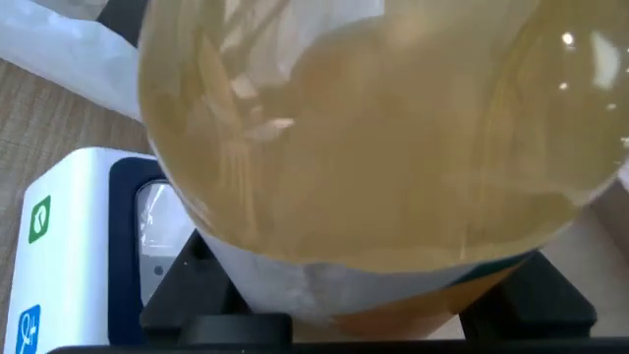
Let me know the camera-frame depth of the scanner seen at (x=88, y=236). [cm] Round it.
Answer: approximately 12 cm
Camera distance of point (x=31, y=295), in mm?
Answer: approximately 127 mm
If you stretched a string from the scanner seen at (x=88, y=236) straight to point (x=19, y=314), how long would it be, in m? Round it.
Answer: approximately 0.05 m
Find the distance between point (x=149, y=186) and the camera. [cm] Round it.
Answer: approximately 15 cm
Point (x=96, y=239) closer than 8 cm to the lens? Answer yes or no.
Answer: no
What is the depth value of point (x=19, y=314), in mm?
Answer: approximately 130 mm
